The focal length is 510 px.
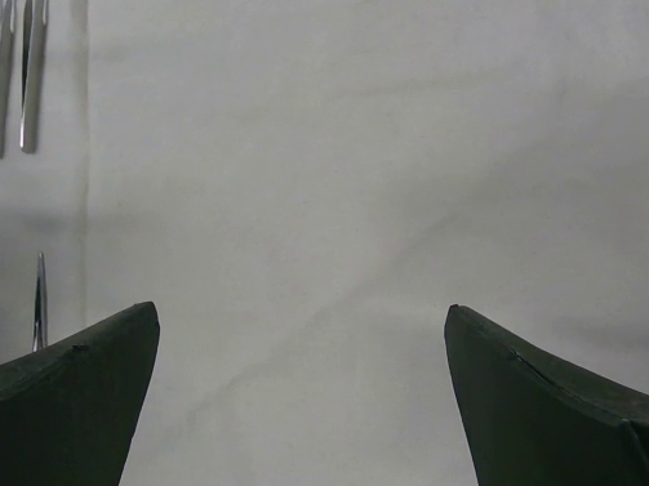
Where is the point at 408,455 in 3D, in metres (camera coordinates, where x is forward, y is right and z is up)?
(0.255, 0.043, -0.108)

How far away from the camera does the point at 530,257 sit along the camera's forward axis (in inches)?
9.32

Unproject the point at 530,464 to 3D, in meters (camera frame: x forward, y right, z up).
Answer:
(0.090, 0.037, -0.040)

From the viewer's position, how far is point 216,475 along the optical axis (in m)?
0.29

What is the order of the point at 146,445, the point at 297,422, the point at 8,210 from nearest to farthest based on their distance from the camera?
the point at 297,422 < the point at 146,445 < the point at 8,210

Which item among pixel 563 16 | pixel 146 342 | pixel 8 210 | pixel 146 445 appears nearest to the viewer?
pixel 146 342

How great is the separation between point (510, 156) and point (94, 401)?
0.20m

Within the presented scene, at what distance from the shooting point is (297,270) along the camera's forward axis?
27.1 centimetres

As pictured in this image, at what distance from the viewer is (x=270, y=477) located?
27.9 cm

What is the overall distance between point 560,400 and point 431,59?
20.4 centimetres

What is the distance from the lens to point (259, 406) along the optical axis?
27.9 centimetres

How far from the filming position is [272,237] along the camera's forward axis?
0.903 ft

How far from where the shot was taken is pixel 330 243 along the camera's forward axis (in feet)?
0.87

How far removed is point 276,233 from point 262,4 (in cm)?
12.4

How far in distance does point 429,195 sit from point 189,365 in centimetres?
16.6

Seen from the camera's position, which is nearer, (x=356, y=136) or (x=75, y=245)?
(x=356, y=136)

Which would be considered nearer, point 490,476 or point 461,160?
point 490,476

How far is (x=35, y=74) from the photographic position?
1.054 ft

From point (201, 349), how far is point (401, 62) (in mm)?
189

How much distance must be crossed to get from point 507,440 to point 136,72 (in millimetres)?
285

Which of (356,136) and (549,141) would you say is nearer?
(549,141)

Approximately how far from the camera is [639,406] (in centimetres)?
7.5

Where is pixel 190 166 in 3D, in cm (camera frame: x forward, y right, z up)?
(29.0, -7.7, 4.3)
